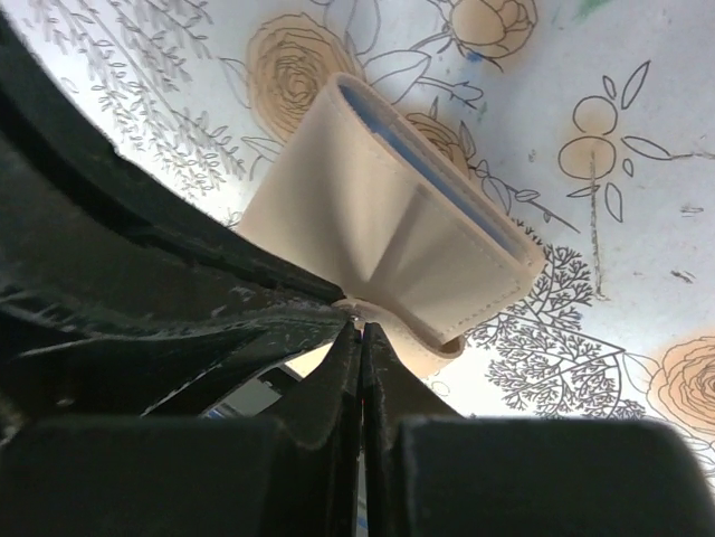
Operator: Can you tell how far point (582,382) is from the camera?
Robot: ~15.1 centimetres.
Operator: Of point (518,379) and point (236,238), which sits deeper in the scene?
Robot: Point (518,379).
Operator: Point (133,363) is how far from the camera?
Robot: ~10.6 centimetres.
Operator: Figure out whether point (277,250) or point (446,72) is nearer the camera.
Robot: Point (446,72).
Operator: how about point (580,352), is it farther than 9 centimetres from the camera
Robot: Yes.
